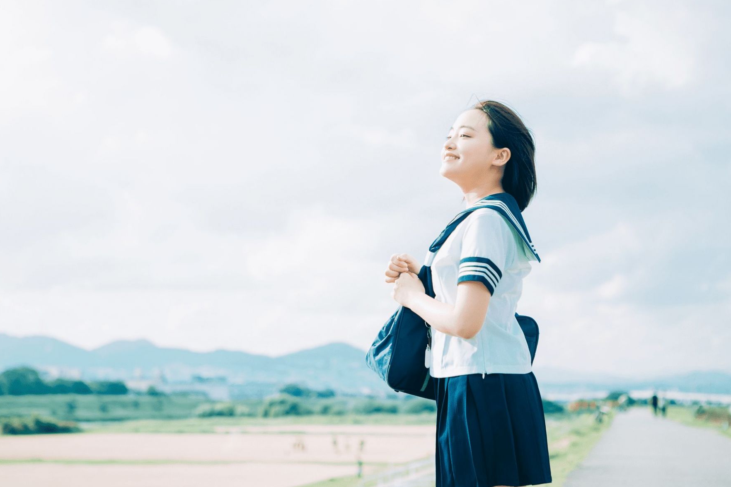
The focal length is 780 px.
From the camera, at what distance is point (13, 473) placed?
120 feet

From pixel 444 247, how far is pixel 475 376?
0.28 meters

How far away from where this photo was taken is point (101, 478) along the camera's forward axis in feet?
118

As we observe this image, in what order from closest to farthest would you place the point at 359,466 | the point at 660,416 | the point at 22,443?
the point at 359,466 → the point at 660,416 → the point at 22,443

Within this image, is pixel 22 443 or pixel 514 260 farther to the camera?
pixel 22 443

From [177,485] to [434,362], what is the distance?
34.3 metres

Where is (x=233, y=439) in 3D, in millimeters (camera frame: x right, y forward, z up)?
(-8605, 50914, -12827)

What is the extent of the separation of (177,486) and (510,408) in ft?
111

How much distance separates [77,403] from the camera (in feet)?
154

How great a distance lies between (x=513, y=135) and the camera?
5.83 feet

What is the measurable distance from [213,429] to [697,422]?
127 ft

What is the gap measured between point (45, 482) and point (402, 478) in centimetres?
2665

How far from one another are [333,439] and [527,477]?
160ft

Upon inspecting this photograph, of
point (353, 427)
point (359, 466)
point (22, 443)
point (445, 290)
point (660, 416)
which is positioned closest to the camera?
point (445, 290)

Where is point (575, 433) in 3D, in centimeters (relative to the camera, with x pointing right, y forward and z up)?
(507, 1883, -460)

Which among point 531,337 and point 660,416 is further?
point 660,416

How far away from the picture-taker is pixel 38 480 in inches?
1393

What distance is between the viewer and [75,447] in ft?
158

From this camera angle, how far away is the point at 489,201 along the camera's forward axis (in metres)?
1.66

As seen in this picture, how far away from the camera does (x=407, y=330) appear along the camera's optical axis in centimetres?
169

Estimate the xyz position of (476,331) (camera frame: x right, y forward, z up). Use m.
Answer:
(0.22, 1.54, -0.17)

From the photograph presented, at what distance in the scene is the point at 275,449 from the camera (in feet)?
145

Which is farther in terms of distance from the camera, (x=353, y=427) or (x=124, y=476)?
(x=353, y=427)
